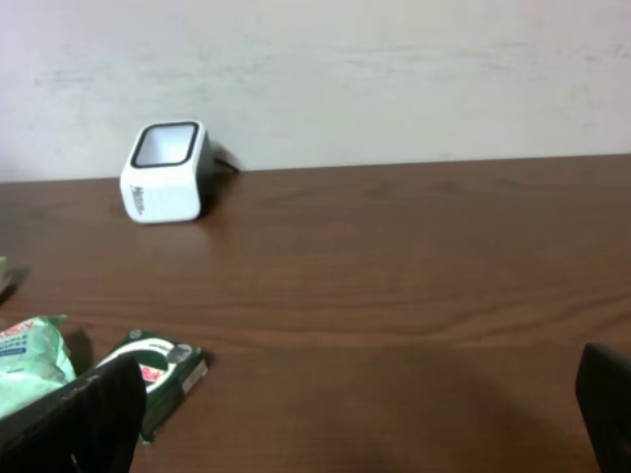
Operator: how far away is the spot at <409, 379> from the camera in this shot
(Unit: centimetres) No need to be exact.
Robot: I'd say 29 centimetres.
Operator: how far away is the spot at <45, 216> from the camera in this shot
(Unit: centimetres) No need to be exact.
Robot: I'd say 57 centimetres.
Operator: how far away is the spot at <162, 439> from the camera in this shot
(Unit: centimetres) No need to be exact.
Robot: I'd say 27 centimetres.
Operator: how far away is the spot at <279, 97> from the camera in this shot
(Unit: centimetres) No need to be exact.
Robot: I'd say 57 centimetres.
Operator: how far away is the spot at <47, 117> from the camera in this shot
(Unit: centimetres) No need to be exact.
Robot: I'd say 62 centimetres.
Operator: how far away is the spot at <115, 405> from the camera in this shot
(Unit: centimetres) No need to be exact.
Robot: I'd say 9 centimetres.
